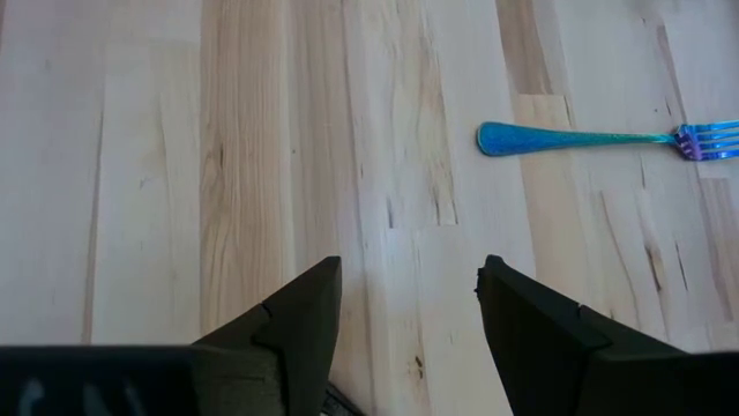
Prompt: what's the real distance the spot at (386, 222) to the spot at (598, 168)
Response: About 14.0 centimetres.

Prompt: Compute the depth of the spot at (599, 21) in camera coordinates.
Response: That's 25.2 centimetres.

Prompt: Which sits in front relative to the camera, the spot at (457, 390) or the spot at (598, 168)?
Response: The spot at (457, 390) is in front.

Prompt: Give an estimate of the distance between the spot at (116, 105) and the spot at (457, 390).
Response: Best guess: 21.7 centimetres.

